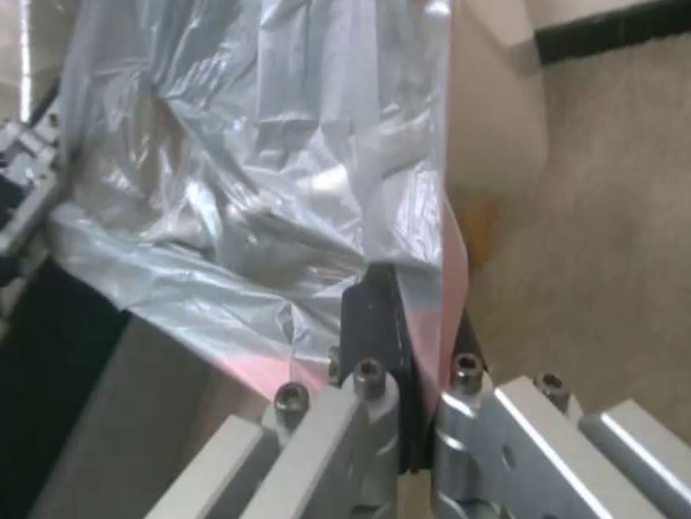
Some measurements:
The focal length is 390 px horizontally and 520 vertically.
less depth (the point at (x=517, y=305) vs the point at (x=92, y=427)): point at (x=92, y=427)
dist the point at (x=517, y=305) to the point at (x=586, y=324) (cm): 8.8
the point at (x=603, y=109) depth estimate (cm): 59.7
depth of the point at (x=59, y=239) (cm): 19.4
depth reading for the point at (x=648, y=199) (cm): 51.4
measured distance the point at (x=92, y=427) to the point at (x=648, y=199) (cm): 73.7
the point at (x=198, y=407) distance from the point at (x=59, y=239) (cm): 41.0
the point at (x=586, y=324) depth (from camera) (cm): 48.8
